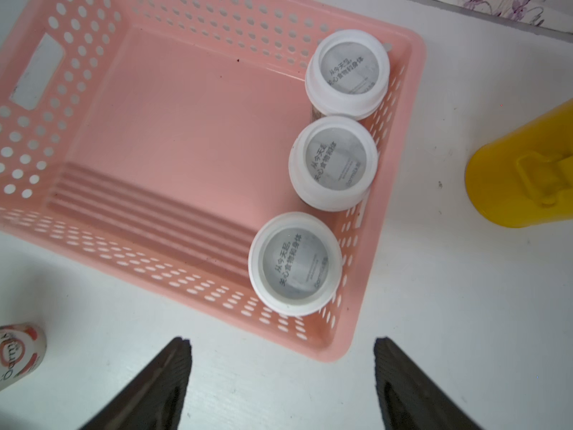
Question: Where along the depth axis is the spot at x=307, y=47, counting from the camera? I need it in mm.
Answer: 255

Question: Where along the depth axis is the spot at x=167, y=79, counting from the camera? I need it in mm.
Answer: 283

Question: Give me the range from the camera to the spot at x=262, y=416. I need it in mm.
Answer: 232

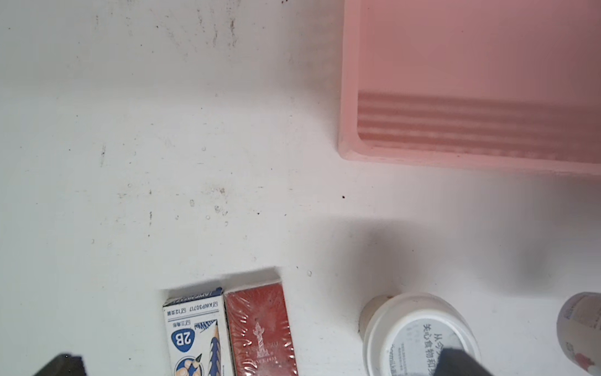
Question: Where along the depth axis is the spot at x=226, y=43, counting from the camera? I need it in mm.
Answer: 323

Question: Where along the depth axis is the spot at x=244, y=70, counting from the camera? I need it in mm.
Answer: 323

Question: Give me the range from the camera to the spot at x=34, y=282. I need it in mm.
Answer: 294

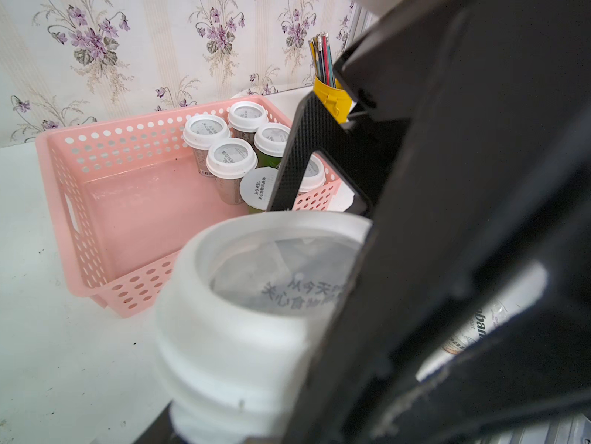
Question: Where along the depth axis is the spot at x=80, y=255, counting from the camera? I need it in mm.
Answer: 256

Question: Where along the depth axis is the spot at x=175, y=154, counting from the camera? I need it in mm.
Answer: 450

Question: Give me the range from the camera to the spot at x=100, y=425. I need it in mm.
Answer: 236

